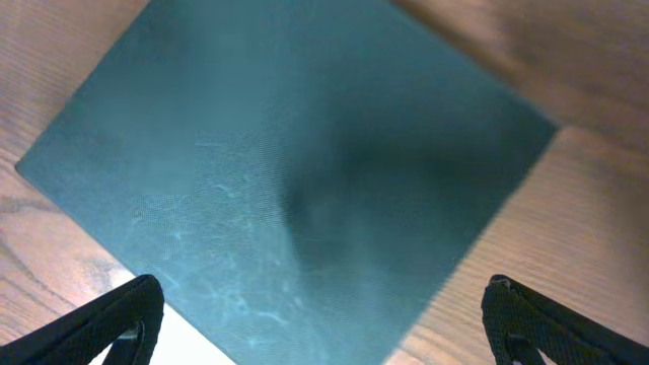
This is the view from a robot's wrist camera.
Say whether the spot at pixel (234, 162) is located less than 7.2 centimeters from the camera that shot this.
no
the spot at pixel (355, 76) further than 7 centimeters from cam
yes
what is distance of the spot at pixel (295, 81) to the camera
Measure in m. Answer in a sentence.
Relative to the camera, the spot at pixel (295, 81) sits at a depth of 0.163 meters.
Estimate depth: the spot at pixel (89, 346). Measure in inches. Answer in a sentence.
The range from the camera to the spot at pixel (89, 346) is 2.6 inches.
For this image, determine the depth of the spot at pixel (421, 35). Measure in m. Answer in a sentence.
The camera is separated from the spot at pixel (421, 35) by 0.157 meters.
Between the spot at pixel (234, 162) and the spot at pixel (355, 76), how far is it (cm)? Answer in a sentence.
The straight-line distance between the spot at pixel (355, 76) and the spot at pixel (234, 162) is 7.4 centimeters.
